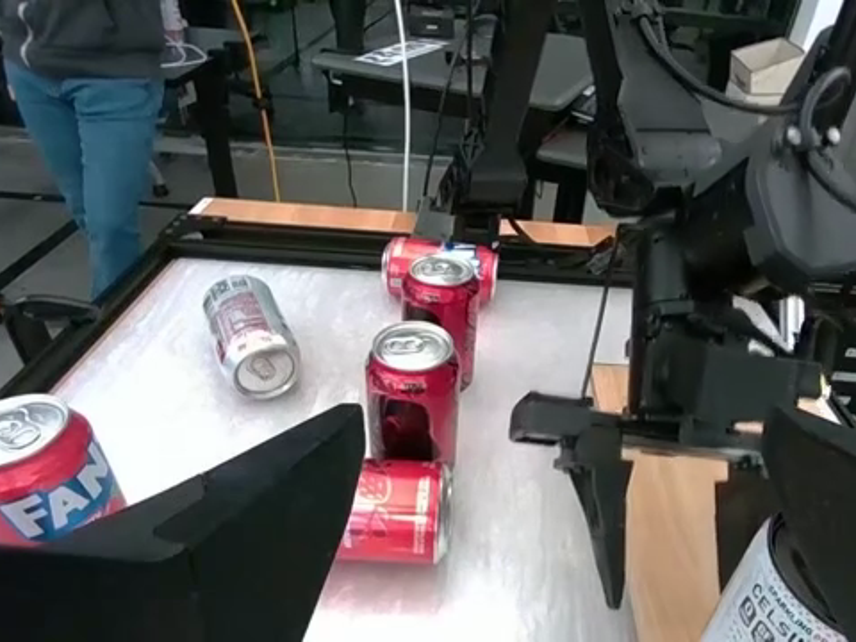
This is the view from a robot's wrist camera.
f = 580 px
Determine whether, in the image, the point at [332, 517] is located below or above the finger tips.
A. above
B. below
B. below
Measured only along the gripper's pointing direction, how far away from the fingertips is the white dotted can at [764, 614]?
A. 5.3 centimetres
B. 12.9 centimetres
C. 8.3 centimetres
A. 5.3 centimetres
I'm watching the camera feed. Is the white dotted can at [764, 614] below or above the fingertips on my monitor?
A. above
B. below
B. below
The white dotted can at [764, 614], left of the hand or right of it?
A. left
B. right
B. right
